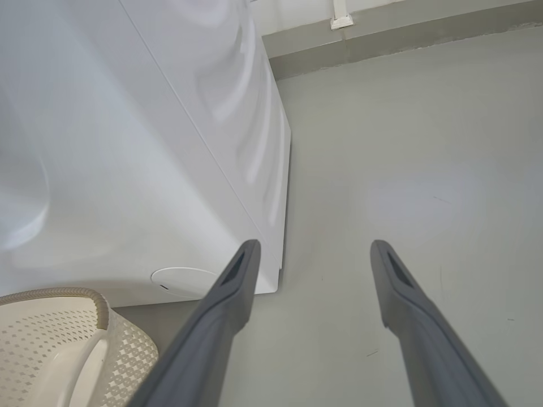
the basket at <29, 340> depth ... 0.475 meters
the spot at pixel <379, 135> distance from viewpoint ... 0.591 meters
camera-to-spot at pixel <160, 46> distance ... 0.226 meters
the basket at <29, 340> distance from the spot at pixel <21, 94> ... 0.468 meters
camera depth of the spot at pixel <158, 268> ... 0.364 meters
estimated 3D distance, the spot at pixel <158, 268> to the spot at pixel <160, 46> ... 0.252 meters
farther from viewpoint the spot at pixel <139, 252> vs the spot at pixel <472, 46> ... the spot at pixel <472, 46>
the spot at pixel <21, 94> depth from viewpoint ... 0.186 meters
